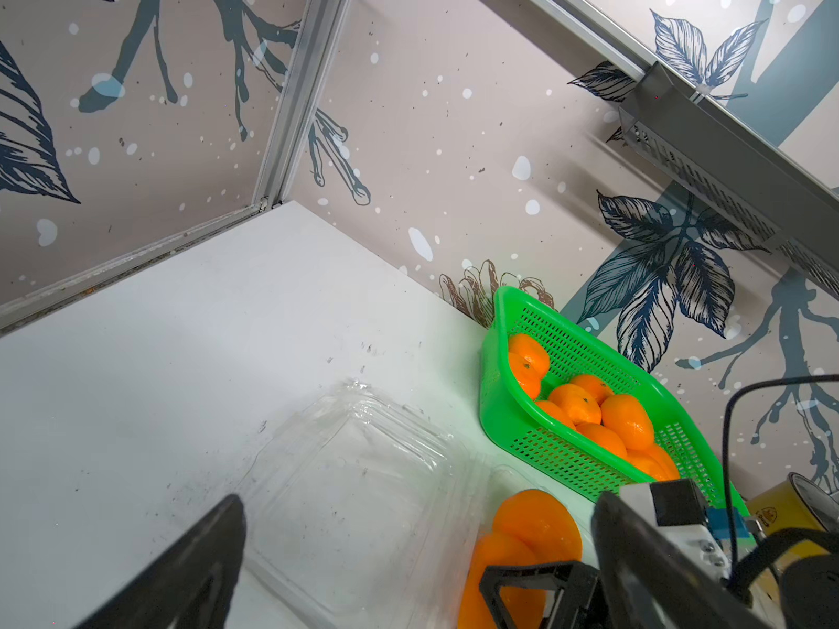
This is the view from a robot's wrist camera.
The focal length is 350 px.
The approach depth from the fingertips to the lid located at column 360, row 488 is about 5.9 in.
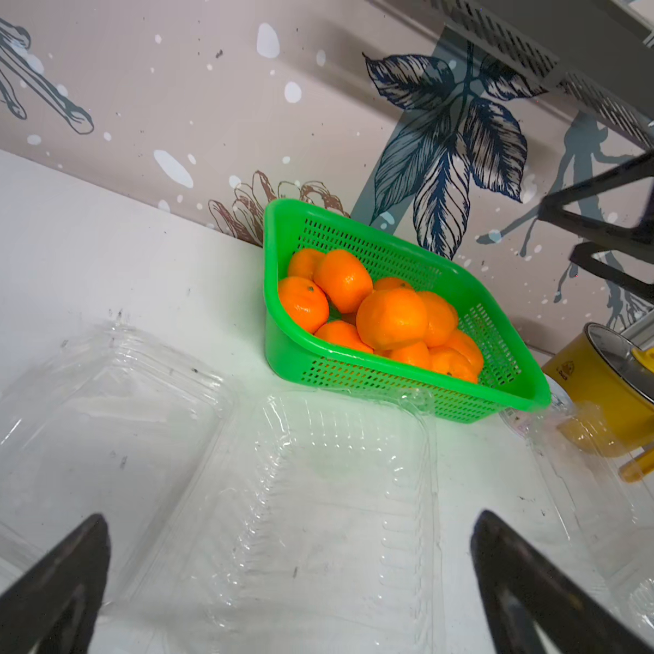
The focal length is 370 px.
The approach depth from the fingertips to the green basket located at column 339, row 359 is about 9.0 in.
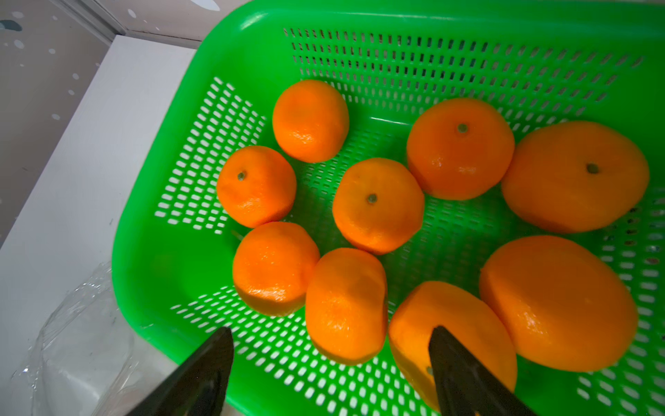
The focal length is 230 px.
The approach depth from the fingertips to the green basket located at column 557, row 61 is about 4.3 in.
